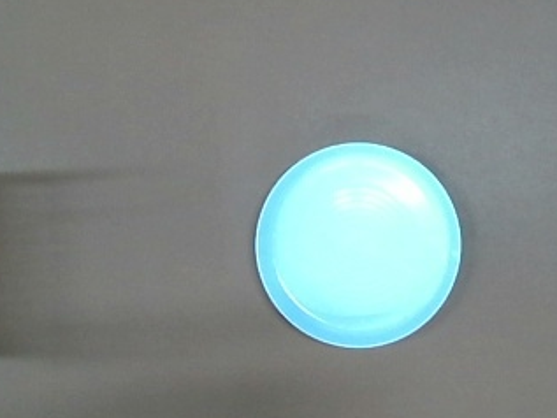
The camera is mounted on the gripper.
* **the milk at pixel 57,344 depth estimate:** not in this picture
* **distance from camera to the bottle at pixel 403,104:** no bottle visible
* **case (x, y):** no case in view
